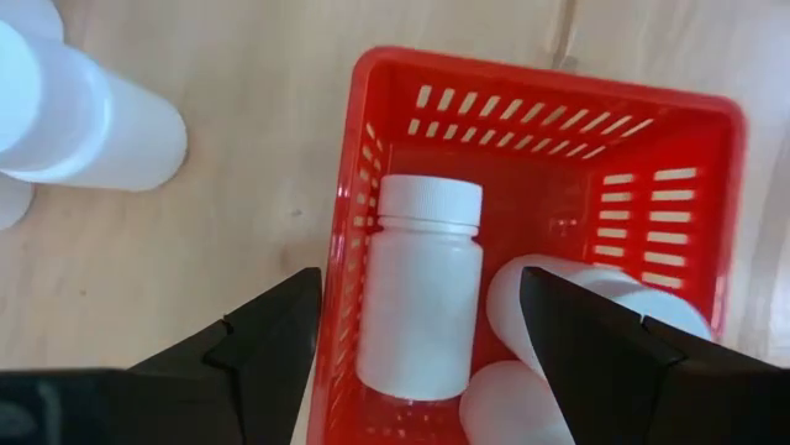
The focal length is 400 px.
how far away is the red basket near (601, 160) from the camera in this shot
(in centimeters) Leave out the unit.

16.1

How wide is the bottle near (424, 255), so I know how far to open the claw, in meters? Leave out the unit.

0.037

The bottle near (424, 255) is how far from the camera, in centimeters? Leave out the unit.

12.7

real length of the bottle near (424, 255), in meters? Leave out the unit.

0.070

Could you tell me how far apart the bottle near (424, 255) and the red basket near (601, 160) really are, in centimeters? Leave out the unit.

8.9

